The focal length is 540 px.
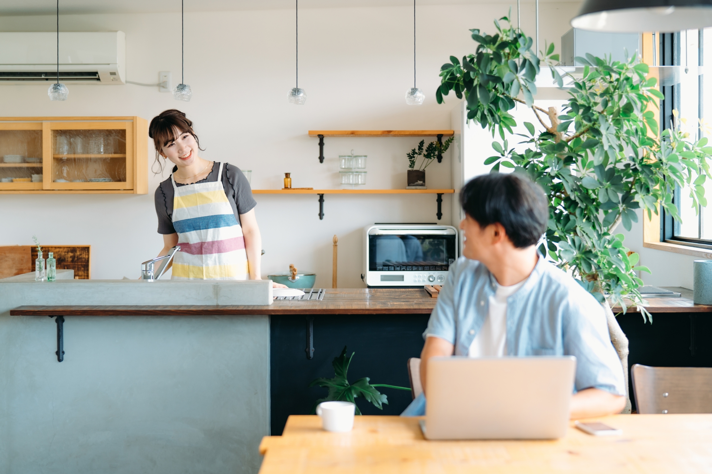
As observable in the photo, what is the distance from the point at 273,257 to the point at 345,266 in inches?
21.1

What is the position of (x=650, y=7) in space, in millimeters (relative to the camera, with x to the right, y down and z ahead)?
(622, -485, 1144)

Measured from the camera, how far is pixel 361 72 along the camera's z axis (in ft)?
12.9

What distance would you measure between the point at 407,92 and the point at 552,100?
875mm

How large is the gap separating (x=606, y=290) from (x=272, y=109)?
2.77 meters

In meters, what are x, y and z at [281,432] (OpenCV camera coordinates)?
(-0.31, 0.81, 2.23)

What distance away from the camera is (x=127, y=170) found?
12.4 ft

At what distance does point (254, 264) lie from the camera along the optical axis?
8.16 ft

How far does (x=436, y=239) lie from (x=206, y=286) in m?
1.83

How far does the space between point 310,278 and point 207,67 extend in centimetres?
172

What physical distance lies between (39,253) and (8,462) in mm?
859

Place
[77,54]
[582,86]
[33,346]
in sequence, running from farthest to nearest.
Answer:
[77,54], [33,346], [582,86]

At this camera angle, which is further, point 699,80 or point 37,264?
point 699,80

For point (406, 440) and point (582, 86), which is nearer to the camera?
point (406, 440)

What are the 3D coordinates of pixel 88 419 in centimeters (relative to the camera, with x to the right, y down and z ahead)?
(-108, 74, 220)

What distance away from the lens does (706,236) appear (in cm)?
269

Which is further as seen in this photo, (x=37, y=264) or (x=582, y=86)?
(x=37, y=264)

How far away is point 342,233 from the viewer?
4031 millimetres

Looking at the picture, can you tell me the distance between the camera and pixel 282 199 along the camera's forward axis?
4.03 m

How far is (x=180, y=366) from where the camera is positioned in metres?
2.19

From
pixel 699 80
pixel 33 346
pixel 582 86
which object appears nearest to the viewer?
pixel 582 86

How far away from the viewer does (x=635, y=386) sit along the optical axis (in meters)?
1.47

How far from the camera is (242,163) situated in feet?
13.1
